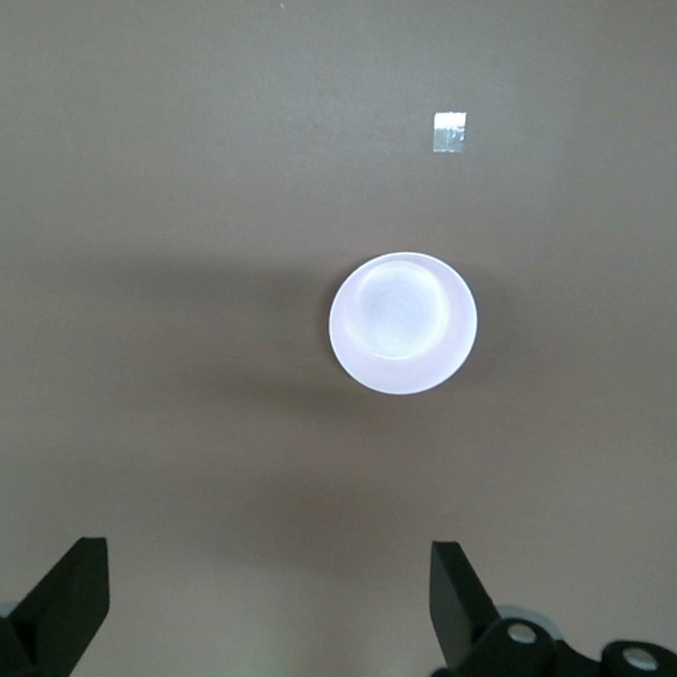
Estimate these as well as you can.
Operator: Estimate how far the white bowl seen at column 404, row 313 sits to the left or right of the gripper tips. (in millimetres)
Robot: From here, 96 millimetres to the right.
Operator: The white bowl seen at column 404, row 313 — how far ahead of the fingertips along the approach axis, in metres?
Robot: Approximately 0.326 metres.
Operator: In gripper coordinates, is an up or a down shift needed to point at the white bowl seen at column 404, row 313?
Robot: Shift up.
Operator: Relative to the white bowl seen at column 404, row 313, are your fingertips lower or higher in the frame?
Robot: The fingertips are lower in the frame.
